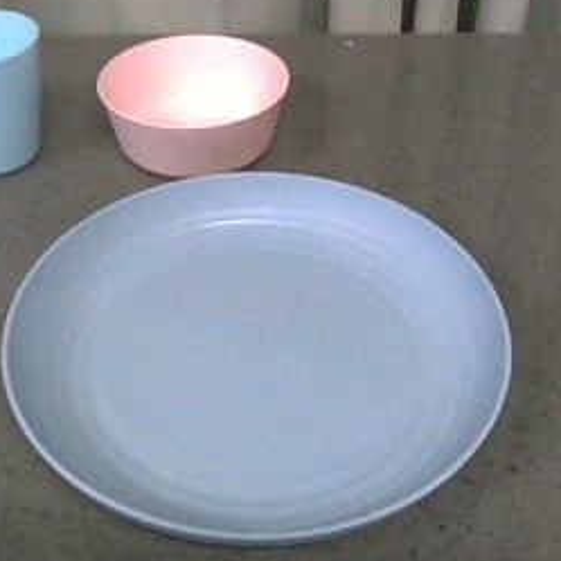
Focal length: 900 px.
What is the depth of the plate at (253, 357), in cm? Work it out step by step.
Physical size ~ 21.3 cm
Opposite edges: (1, 359), (510, 359)
Size in pixels = 510 - 1 = 509 px
Distance = focal length * physical size / size in pixels = 900 * 21.3 / 509 = 37.7 cm
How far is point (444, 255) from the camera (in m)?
0.434
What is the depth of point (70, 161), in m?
0.560
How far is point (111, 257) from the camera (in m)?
0.451
